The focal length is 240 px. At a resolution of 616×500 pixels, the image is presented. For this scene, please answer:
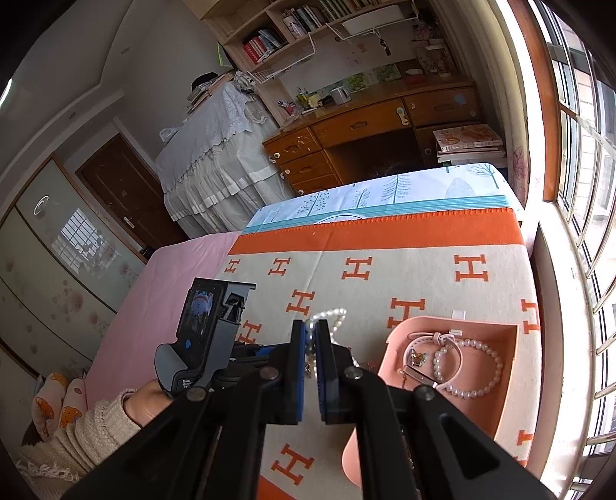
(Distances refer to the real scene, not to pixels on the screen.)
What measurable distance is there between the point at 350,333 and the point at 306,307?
0.093 metres

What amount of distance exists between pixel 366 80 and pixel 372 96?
16.86 inches

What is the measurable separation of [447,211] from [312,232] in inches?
10.59

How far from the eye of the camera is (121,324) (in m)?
1.257

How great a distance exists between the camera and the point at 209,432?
5.4 cm

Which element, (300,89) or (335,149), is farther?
(300,89)

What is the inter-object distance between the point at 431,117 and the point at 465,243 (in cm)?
82.9

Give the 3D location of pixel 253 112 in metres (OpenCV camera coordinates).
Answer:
(-0.360, -0.988, 1.260)

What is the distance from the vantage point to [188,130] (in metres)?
1.497

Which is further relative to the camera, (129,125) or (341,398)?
(129,125)

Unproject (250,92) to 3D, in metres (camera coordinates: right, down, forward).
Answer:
(-0.376, -1.111, 1.180)

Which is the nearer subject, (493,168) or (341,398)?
(341,398)

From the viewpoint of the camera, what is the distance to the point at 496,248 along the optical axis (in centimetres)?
24.6

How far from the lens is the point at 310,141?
112.9 cm

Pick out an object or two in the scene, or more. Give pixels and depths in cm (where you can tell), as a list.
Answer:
- pearl bracelet [474,370]
- pink tray [486,405]: 14.7 cm
- pearl necklace [331,312]

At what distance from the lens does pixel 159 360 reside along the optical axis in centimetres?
19.1

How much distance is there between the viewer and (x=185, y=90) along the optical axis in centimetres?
149.1

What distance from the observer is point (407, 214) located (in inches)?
14.90
